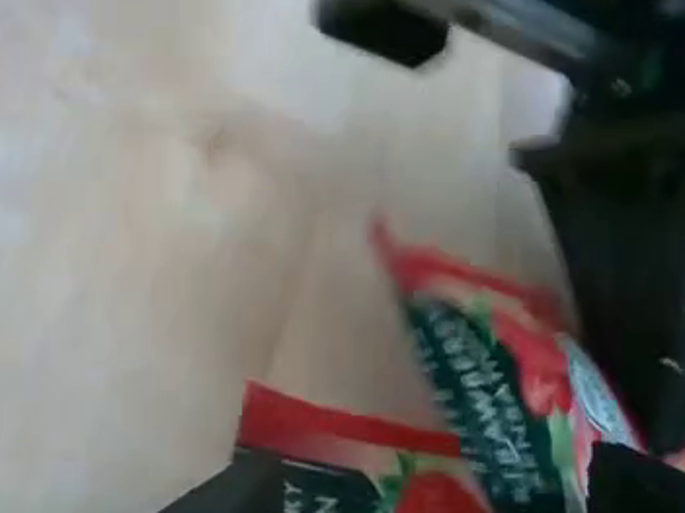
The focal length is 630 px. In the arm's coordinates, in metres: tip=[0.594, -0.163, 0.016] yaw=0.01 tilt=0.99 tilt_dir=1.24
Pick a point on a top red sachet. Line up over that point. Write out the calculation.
Top red sachet: pixel (492, 408)
Where the gripper would land: (430, 462)
Error right in the image ≈ 0.011 m
Error up in the image ≈ 0.011 m
Image right, in the arm's axes = (cos(yaw), sin(yaw)) = (cos(0.01), sin(0.01)) = (1.000, 0.010)
Image up, in the arm's axes = (-sin(yaw), cos(yaw)) = (-0.010, 1.000)
Move = error right × image right + error up × image up = 0.011 × (1.000, 0.010) + 0.011 × (-0.010, 1.000) = (0.011, 0.011) m
Goal = tip + move = (0.594, -0.163) + (0.011, 0.011) = (0.605, -0.152) m
Length of the move = √(0.011² + 0.011²) = 0.016 m
Lined up before moving (within 0.02 m)? 0.016 < 0.02, so yes
